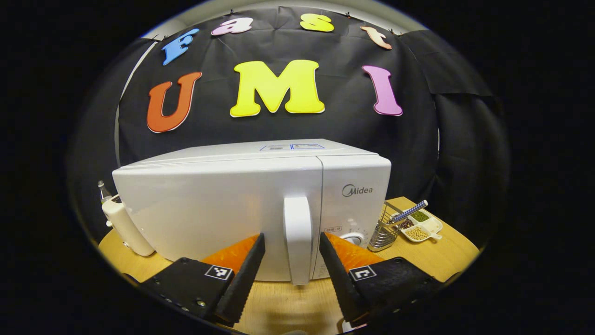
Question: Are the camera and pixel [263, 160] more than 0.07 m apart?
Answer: Yes.

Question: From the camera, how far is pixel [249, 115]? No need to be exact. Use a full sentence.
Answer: The z-distance from the camera to pixel [249, 115] is 0.48 m.

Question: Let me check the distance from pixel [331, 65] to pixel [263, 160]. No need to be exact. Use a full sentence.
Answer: distance from pixel [331, 65] to pixel [263, 160] is roughly 0.62 m

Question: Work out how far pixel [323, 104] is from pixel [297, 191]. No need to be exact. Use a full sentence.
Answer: From pixel [323, 104] to pixel [297, 191] it is 0.49 m.

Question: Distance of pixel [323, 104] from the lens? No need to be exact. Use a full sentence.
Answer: The camera's distance to pixel [323, 104] comes out to 0.50 m.

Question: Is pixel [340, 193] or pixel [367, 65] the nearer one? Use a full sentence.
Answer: Out of pixel [340, 193] and pixel [367, 65], closest to the camera is pixel [340, 193].

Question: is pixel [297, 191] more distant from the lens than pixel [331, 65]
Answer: No.

